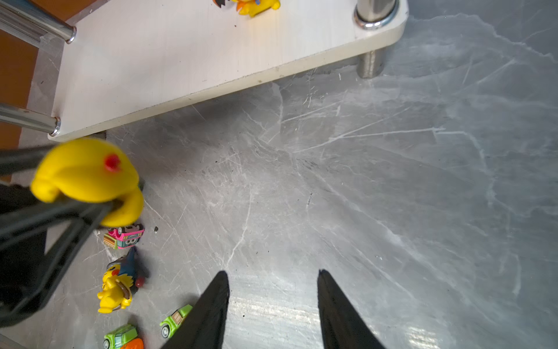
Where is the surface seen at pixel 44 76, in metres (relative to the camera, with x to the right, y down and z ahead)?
(-0.608, -0.230, 0.520)

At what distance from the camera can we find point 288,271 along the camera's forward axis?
0.207 meters

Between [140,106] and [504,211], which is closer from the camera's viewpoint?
[504,211]

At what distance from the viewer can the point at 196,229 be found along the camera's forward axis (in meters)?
0.259

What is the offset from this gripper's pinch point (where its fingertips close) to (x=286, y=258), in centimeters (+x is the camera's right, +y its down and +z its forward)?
(1.7, 4.0, 11.5)

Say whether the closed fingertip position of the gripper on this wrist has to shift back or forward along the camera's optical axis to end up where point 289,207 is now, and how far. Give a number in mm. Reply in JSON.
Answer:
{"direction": "forward", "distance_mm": 122}

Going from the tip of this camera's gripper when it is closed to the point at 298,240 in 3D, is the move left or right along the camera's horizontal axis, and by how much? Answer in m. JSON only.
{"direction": "right", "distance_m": 0.028}

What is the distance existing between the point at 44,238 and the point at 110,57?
10.53 inches

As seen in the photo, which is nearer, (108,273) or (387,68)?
(387,68)

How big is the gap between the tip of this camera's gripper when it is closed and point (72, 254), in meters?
0.113

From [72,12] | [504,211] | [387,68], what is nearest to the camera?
[504,211]

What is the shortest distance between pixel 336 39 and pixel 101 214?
19.1 cm

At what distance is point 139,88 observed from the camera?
24.4cm

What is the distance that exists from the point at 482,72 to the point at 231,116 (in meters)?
0.259

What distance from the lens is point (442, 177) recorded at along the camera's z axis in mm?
170

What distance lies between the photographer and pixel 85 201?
91 millimetres

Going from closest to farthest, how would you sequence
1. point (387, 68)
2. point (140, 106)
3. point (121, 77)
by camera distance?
point (387, 68) < point (140, 106) < point (121, 77)

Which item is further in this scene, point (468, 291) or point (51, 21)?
point (51, 21)

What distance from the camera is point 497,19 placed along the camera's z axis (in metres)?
0.173

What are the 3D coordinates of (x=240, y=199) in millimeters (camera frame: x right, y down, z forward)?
(-39, 35, 241)

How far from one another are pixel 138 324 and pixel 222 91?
31.4 centimetres

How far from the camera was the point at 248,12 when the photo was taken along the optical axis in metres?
0.186

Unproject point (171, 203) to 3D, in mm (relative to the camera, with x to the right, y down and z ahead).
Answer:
(-145, 46, 282)

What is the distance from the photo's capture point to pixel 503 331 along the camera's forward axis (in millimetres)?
143

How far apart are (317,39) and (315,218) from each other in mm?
156

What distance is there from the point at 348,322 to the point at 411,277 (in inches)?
5.77

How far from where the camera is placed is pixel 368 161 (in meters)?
0.194
